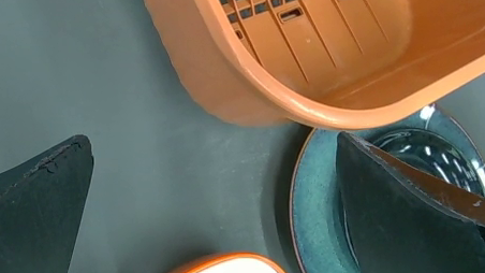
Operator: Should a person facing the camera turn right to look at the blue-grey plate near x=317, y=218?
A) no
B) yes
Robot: A
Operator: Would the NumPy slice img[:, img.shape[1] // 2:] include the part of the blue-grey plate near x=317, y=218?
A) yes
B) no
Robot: A
